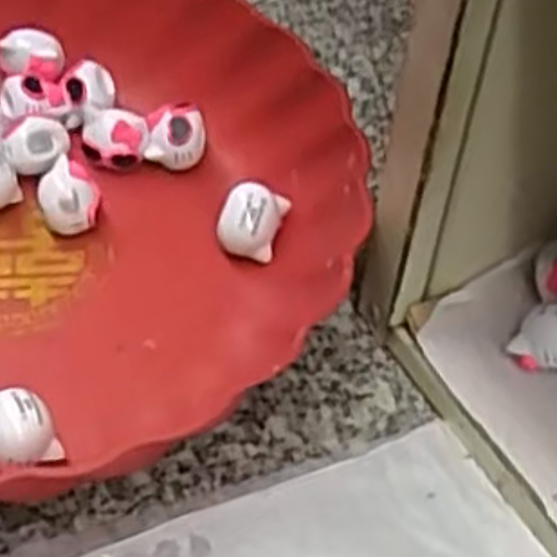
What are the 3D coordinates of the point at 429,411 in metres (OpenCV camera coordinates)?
(0.048, 0.043, 0.346)

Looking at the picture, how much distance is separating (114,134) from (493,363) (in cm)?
16.6

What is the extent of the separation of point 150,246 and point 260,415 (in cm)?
8.2

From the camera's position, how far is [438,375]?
339 mm

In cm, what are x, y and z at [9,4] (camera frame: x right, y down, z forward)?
(-10.8, -11.0, 43.4)

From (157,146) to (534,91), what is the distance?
156mm

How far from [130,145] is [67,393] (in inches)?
4.47

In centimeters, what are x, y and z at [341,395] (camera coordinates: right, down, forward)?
(2.1, 3.8, 35.3)

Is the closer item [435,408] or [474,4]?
[474,4]

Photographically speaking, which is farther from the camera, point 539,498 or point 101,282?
point 101,282

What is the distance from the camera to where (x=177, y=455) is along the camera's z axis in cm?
33.3

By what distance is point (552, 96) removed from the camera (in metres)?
0.305

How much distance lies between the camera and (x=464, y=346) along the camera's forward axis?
1.120ft

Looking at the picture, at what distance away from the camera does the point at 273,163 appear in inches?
15.96

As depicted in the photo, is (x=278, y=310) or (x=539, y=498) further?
(x=278, y=310)

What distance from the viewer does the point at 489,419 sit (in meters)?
0.325

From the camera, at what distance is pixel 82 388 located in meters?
0.337

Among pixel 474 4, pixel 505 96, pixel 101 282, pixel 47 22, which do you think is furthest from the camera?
pixel 47 22

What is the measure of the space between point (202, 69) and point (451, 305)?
0.146 m

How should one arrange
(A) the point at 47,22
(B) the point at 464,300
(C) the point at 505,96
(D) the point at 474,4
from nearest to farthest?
(D) the point at 474,4 < (C) the point at 505,96 < (B) the point at 464,300 < (A) the point at 47,22

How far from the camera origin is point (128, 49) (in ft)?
1.420

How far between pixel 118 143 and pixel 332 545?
0.179 m

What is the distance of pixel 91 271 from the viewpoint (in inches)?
15.02
